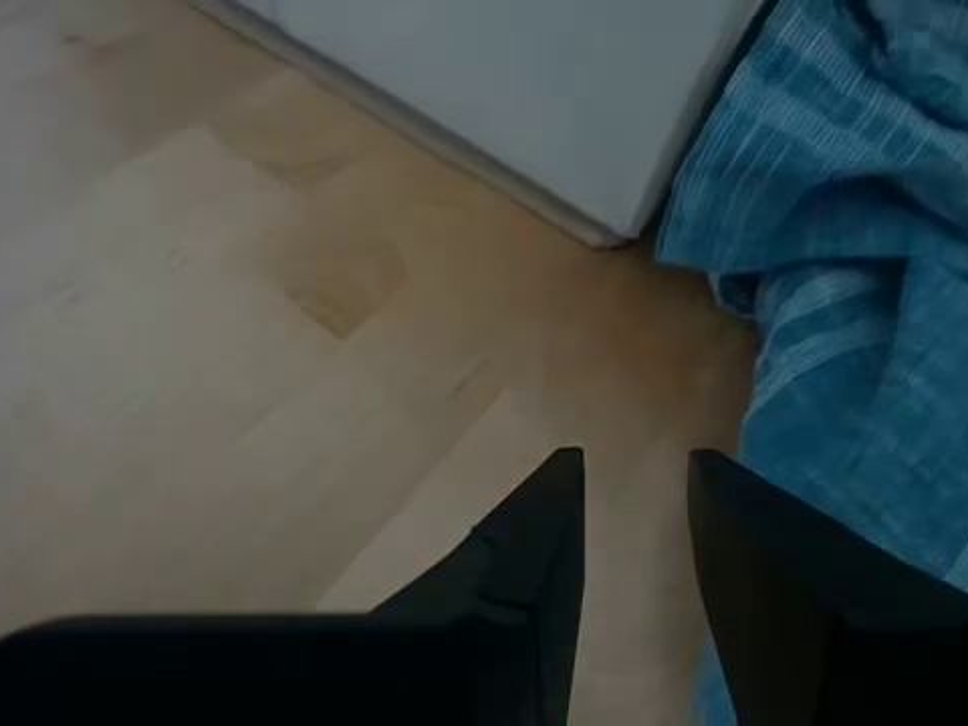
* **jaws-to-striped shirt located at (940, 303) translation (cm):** right 7.5 / up 1.8 / forward 5.4
